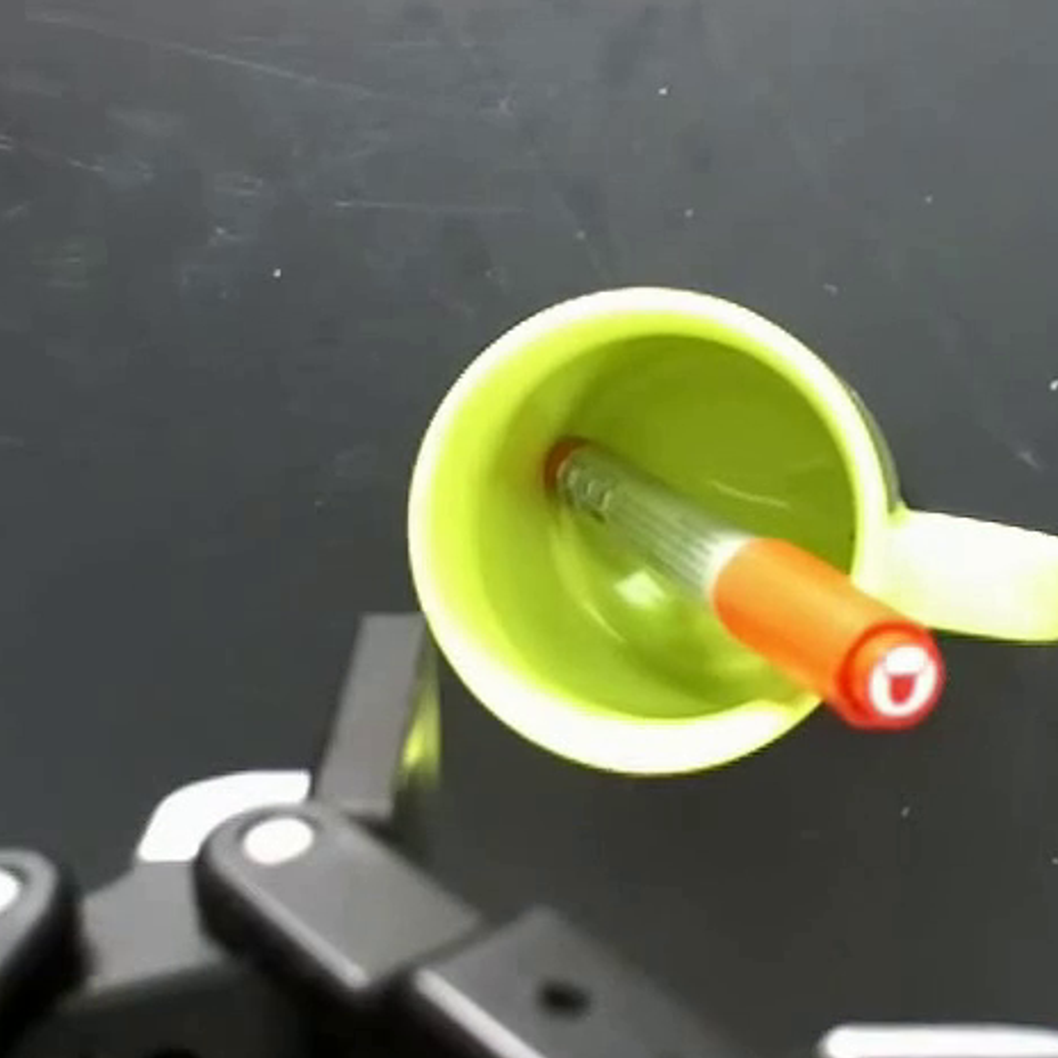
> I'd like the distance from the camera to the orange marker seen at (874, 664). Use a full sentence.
From the lens, the orange marker seen at (874, 664) is about 252 mm away.
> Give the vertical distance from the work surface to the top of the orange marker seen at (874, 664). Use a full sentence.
Measured up from the work surface, the highest point of the orange marker seen at (874, 664) is at 131 mm.
